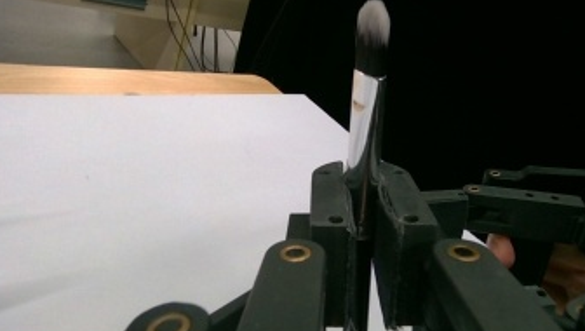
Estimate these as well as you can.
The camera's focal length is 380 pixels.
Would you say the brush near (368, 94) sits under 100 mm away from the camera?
Yes

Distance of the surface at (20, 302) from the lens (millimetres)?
~213 mm

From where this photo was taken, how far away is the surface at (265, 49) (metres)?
~1.485 m

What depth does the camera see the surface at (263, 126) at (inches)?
~18.7 in

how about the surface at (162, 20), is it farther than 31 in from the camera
Yes

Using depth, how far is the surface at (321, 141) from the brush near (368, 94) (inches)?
~16.4 in

